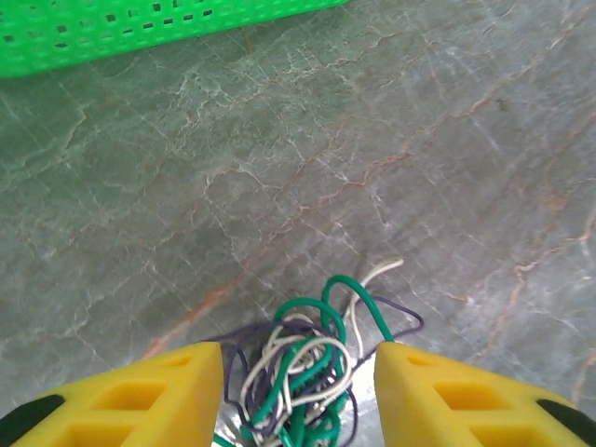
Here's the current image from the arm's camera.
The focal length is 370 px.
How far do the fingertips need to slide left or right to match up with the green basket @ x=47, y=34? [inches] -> left 3.1
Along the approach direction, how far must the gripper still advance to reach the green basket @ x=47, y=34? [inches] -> 2.2
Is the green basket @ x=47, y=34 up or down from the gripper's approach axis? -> up
